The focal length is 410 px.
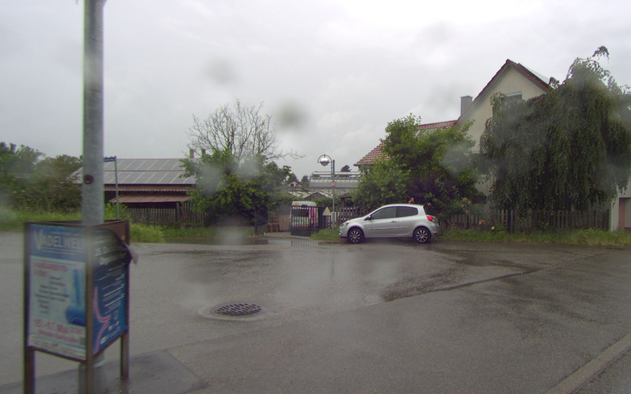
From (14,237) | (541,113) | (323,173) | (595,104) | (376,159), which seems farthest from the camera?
(323,173)

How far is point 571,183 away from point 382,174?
7645mm

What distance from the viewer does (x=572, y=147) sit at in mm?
14528

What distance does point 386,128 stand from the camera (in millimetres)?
20753

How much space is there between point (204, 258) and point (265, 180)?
11226 millimetres

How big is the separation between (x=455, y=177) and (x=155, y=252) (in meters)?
12.8

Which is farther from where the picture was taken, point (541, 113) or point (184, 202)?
point (184, 202)

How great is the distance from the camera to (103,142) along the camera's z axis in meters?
3.13

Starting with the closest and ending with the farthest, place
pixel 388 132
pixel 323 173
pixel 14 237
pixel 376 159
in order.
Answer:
pixel 14 237, pixel 388 132, pixel 376 159, pixel 323 173

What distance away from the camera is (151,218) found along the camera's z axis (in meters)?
22.3

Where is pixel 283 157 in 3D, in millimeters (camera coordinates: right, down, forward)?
(-2579, -3083, 33415)

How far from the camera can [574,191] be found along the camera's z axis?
15064 millimetres

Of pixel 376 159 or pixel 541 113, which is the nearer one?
pixel 541 113

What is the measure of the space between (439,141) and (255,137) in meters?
19.5

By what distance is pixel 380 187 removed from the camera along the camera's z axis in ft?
59.1

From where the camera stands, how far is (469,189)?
2048cm

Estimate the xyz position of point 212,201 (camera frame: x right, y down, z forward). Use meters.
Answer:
(-5.12, 0.21, 20.58)

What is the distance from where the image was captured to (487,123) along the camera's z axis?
58.6ft

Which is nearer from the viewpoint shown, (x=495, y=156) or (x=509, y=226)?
(x=509, y=226)

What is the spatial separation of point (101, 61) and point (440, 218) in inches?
639

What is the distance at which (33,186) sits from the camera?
2395cm

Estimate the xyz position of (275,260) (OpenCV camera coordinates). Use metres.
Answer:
(-0.95, 1.46, 9.75)

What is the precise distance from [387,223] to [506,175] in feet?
20.1
